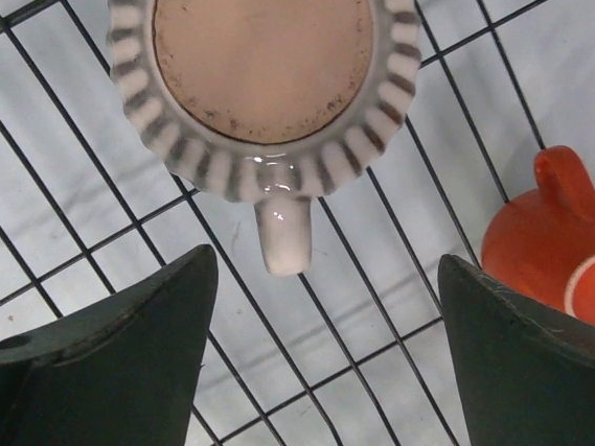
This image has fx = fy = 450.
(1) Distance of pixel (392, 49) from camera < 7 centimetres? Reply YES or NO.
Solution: NO
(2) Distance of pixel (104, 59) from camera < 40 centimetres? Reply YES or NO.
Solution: YES
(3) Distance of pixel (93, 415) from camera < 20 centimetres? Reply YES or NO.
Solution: YES
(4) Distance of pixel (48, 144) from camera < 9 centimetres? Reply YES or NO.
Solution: NO
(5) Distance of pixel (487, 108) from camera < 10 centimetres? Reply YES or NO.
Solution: NO
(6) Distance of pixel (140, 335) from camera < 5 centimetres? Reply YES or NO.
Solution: NO
